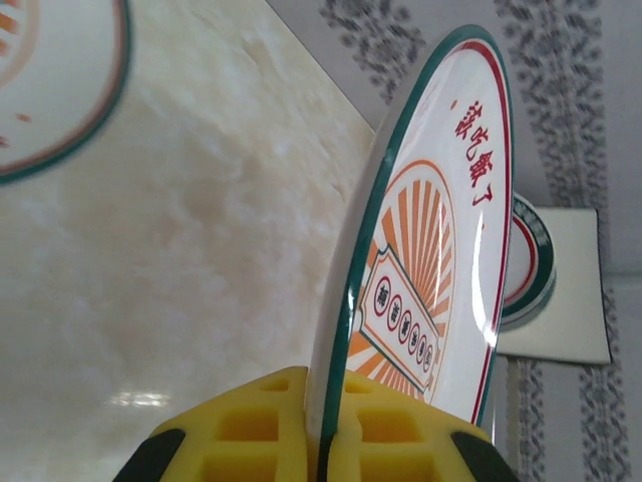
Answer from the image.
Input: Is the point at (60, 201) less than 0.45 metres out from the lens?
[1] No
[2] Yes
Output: [2] Yes
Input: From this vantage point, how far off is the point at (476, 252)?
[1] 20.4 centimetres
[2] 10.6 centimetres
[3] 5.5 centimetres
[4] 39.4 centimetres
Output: [1] 20.4 centimetres
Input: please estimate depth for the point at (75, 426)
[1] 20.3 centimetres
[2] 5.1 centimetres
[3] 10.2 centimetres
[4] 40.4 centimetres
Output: [1] 20.3 centimetres
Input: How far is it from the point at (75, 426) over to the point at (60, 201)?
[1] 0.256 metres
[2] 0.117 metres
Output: [2] 0.117 metres
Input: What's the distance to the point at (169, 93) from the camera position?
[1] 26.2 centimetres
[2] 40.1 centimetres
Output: [1] 26.2 centimetres
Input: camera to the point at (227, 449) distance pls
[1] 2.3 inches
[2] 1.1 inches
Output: [1] 2.3 inches
